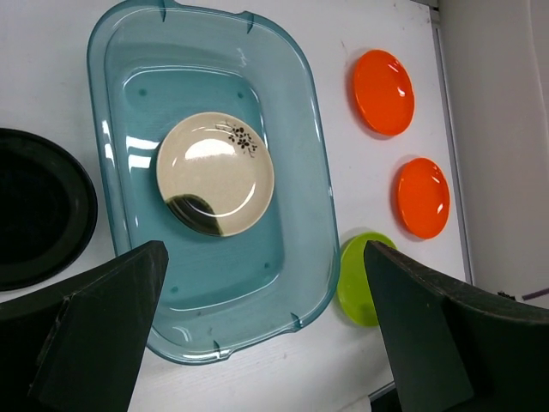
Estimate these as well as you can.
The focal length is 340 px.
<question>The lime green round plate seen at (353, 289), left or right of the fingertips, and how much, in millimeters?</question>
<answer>127 mm right</answer>
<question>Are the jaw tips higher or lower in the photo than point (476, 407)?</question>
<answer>Higher</answer>
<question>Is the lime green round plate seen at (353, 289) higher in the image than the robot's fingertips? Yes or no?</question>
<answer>No</answer>
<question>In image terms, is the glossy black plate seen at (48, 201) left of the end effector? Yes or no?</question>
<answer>Yes</answer>
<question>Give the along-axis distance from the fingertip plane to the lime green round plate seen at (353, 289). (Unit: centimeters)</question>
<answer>~15.3 cm</answer>
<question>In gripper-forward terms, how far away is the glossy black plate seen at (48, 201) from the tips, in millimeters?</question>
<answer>~131 mm</answer>
